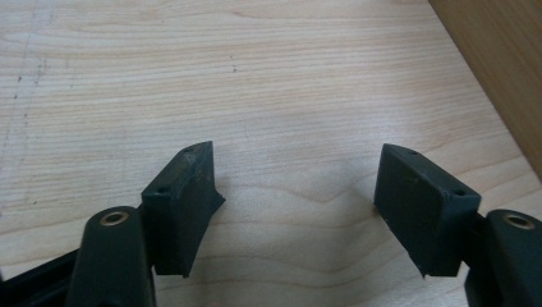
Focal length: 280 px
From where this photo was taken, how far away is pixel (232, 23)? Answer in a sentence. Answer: The range from the camera to pixel (232, 23) is 14.7 cm.
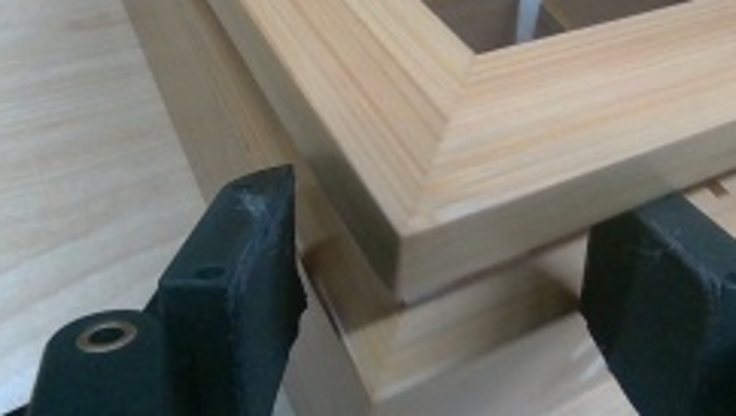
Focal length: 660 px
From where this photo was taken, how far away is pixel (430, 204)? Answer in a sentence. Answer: The range from the camera to pixel (430, 204) is 7.5 cm.
